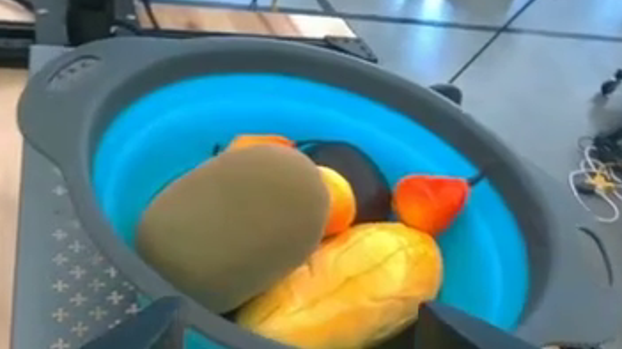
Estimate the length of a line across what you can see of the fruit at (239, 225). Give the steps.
Physical size ≈ 4.7 cm
Opposite edges: (196, 166), (277, 278)
Size in pixels = √((277 − 196)² + (278 − 166)²) = 138 px
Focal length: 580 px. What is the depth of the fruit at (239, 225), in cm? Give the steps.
Depth = focal length × physical size ÷ size in pixels = 580 × 4.7 ÷ 138 = 19.8 cm
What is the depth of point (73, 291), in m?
0.258
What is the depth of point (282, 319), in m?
0.209
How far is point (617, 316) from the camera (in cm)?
20.5
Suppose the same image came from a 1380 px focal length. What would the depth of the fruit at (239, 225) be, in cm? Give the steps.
Depth = focal length × physical size ÷ size in pixels = 1380 × 4.7 ÷ 138 = 47.0 cm
